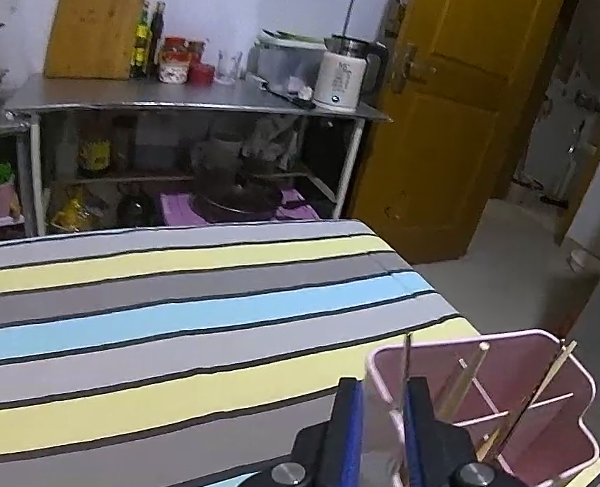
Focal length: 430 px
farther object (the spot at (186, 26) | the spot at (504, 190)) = spot at (504, 190)
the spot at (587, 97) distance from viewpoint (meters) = 3.09
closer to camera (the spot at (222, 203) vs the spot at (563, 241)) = spot at (222, 203)
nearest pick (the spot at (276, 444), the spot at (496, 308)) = spot at (276, 444)
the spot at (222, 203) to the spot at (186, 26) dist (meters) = 0.67
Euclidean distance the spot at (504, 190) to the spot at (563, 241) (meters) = 0.69
